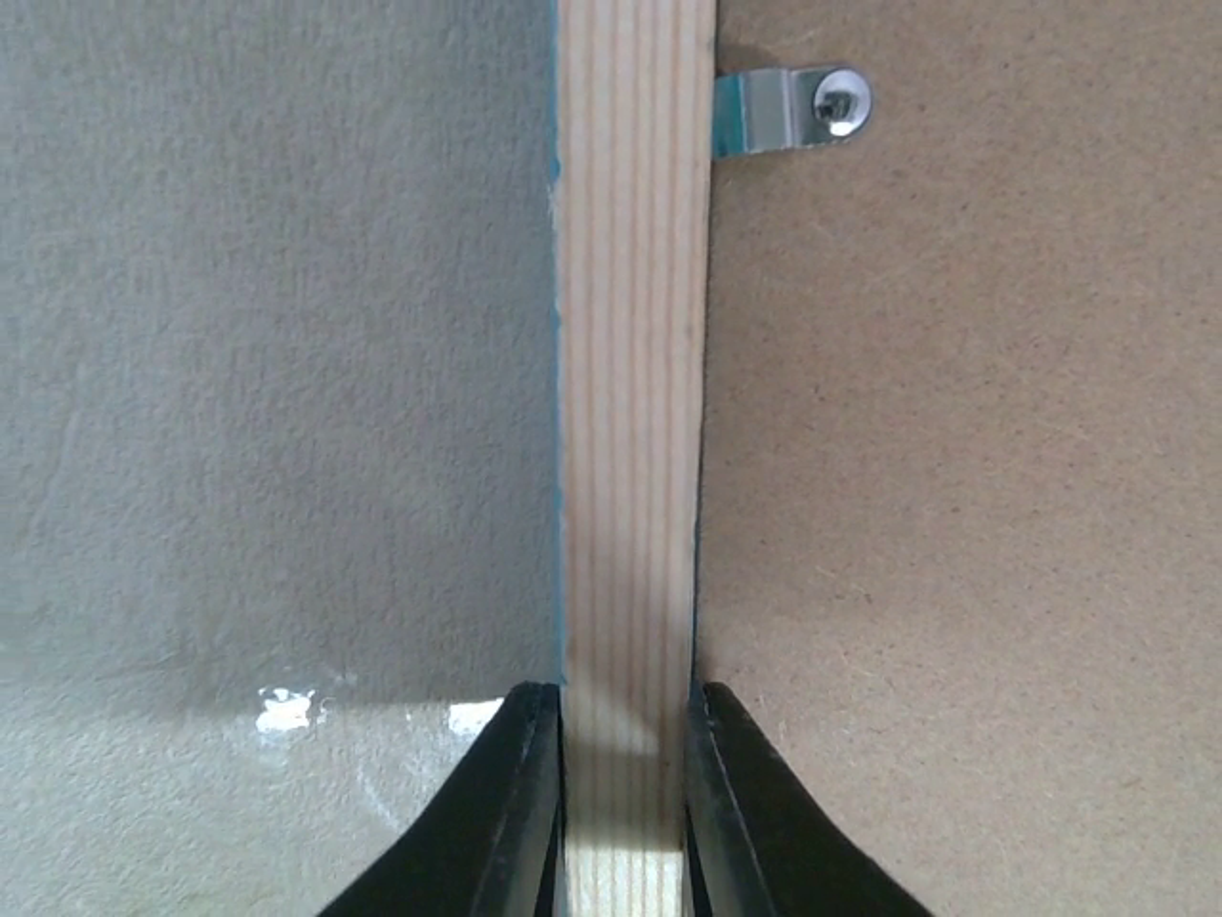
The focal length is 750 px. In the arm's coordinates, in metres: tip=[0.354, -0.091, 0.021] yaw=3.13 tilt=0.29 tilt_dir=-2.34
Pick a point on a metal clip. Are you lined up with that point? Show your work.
Metal clip: pixel (774, 113)
Spot straight below the gripper: (623, 725)
Gap right in the picture ≈ 0.017 m
Gap up in the picture ≈ 0.072 m
Picture right, in the arm's axes = (cos(yaw), sin(yaw)) = (cos(3.13), sin(3.13)) = (-1.000, 0.012)
Picture up, in the arm's axes = (-sin(yaw), cos(yaw)) = (-0.012, -1.000)
Move = gap right · picture right + gap up · picture up = 0.017 · (-1.000, 0.012) + 0.072 · (-0.012, -1.000) = (-0.018, -0.072) m
Target = tip + move = (0.354, -0.091) + (-0.018, -0.072) = (0.336, -0.163) m
Distance to move = √((-0.018)² + (-0.072)²) = 0.074 m
Lined up (within 0.02 m)? 0.074 ≥ 0.02, so no
